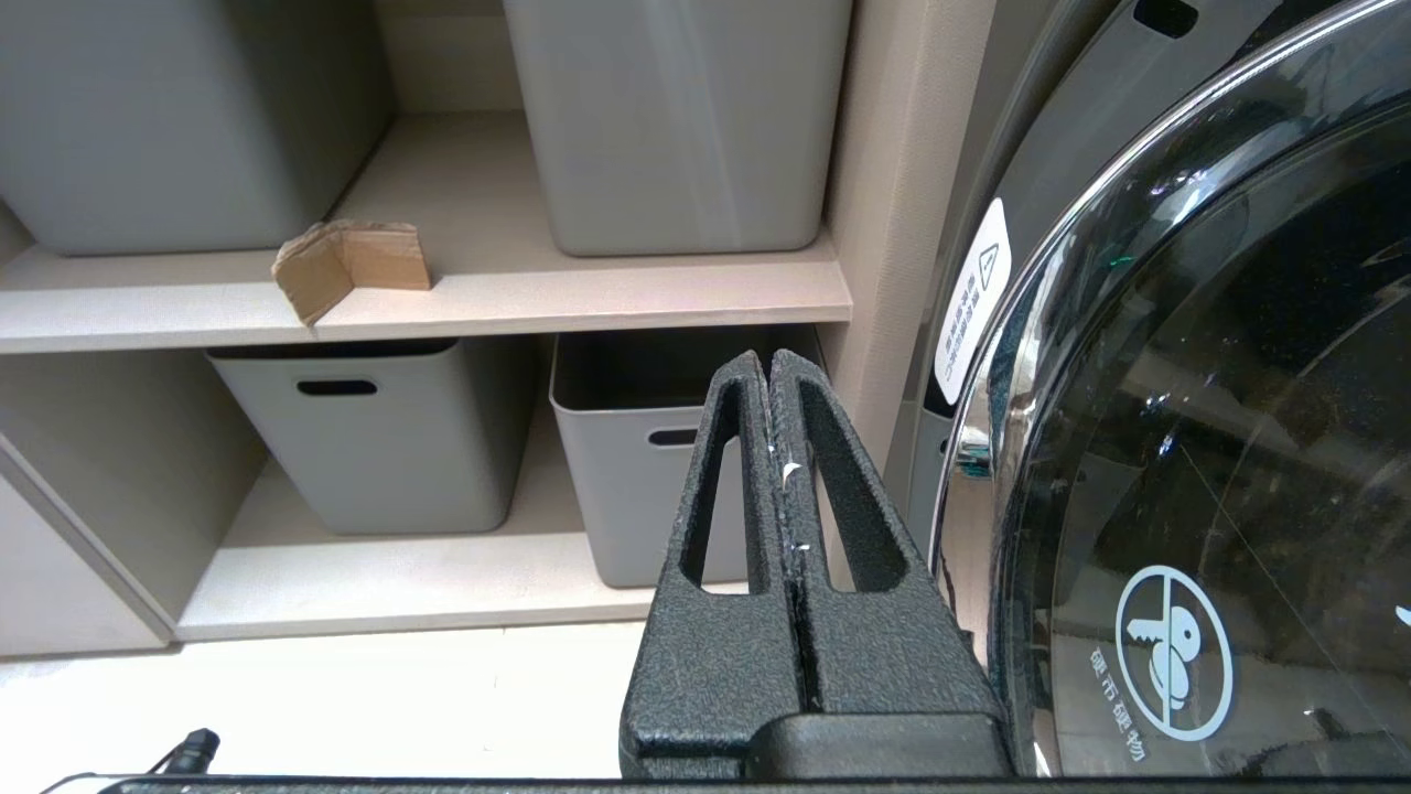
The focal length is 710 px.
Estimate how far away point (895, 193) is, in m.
0.428
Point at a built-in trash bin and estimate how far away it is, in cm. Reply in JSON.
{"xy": [389, 420], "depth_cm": 72.5}
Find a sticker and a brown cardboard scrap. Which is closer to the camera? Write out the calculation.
Sticker: at (982, 279), depth ≈ 29.4 cm
Brown cardboard scrap: at (345, 255), depth ≈ 54.8 cm
Depths: 29.4 < 54.8
Closer to the camera: sticker
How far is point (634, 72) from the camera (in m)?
0.485
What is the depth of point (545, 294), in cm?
56.1
